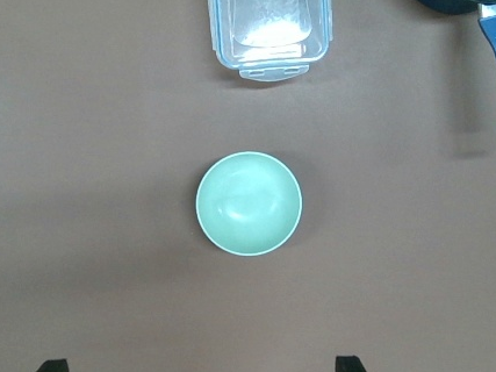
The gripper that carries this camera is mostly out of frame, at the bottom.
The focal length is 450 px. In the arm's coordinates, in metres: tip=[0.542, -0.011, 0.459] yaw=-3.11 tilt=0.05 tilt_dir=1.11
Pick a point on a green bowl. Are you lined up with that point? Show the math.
Green bowl: at (249, 197)
Where the gripper would land: (228, 194)
Error right in the picture ~ 0.027 m
Error up in the picture ~ -0.004 m
Picture right, in the arm's axes = (cos(yaw), sin(yaw)) = (cos(-3.11), sin(-3.11)) = (-1.000, -0.032)
Picture up, in the arm's axes = (-sin(yaw), cos(yaw)) = (0.032, -1.000)
Move = error right * picture right + error up * picture up = 0.027 * (-1.000, -0.032) + (-0.004) * (0.032, -1.000) = (-0.027, 0.003) m
Goal = tip + move = (0.542, -0.011) + (-0.027, 0.003) = (0.515, -0.008) m
Distance to move = sqrt((-0.027)**2 + 0.003**2) = 0.027 m
Lined up (within 0.02 m)? 0.027 >= 0.02, so no
